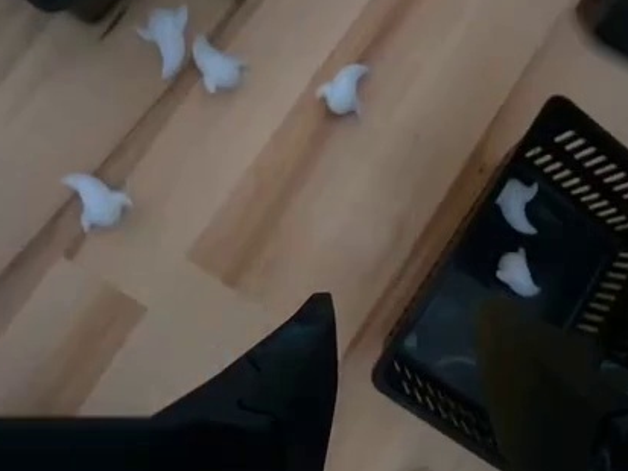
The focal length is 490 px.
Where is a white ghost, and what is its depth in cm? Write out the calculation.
Position in the image: (105, 202)
Opposite edges: (90, 176), (112, 225)
Size in pixels = sqrt((112 - 90)**2 + (225 - 176)**2) = 54 px
True size ~ 2.5 cm
Depth = focal length * true size / size in pixels = 490 * 2.5 / 54 = 22.7 cm
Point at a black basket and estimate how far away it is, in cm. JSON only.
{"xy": [599, 202], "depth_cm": 26.8}
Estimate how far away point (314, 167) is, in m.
0.256
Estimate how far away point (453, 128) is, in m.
0.273
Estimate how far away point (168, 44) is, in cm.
23.5
